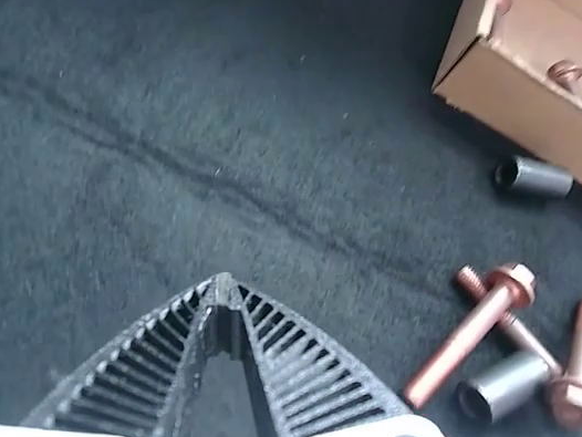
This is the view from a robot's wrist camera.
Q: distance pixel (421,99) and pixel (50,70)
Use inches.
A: About 8.5 in apart.
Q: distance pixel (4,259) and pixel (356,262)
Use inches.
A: About 6.0 in apart.
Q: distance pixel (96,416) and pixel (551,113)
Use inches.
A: About 12.1 in apart.
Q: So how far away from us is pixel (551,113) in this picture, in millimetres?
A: 306 mm, roughly.
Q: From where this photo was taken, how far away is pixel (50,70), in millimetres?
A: I'd say 250 mm.
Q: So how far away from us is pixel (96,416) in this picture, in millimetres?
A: 86 mm, roughly.
